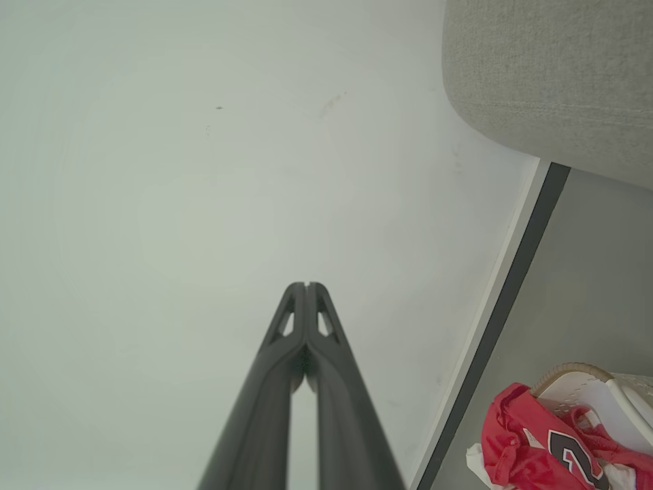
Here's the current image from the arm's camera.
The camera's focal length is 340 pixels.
Tell me if the spot at 32,385 is nearer to the camera than 400 millimetres. Yes or no?
No
Does the spot at 595,124 lie beyond 460 millimetres of the camera? Yes or no?
No
Does the spot at 135,353 sit beyond the 800 millimetres mark from the camera? Yes or no?
No
distance camera the spot at 226,243
Give it in mm.
581 millimetres
Looking at this photo, what's the depth of the spot at 432,101 in mm?
535 millimetres
Need depth of the spot at 196,267 from the camera. Give it in mm.
592 millimetres
